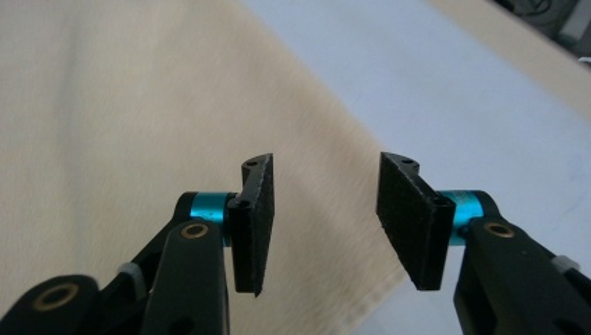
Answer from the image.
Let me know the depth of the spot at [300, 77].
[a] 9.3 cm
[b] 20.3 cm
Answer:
[b] 20.3 cm
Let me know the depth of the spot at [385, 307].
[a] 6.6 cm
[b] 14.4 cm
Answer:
[b] 14.4 cm
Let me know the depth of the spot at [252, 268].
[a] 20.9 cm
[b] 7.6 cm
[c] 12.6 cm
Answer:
[b] 7.6 cm
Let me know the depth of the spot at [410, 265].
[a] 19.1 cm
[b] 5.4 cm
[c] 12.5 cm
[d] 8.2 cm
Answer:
[d] 8.2 cm
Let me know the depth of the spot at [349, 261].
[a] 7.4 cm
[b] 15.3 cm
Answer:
[b] 15.3 cm
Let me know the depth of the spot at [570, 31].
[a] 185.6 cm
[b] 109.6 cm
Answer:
[b] 109.6 cm
